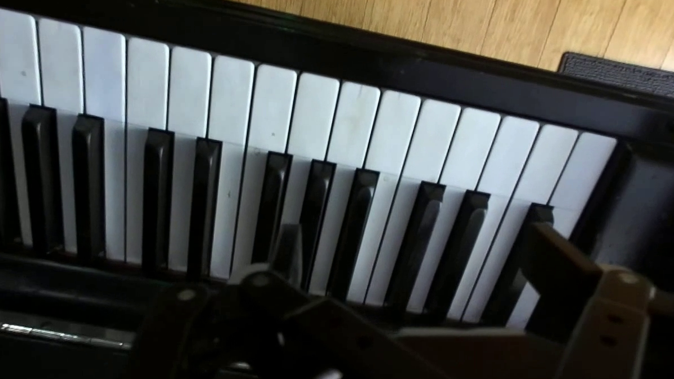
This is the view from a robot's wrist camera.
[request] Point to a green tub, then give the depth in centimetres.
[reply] I can't see the green tub here.
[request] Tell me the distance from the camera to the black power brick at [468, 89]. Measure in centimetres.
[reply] I can't see the black power brick here.
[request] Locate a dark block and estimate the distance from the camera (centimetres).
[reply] [645, 204], 25.0cm
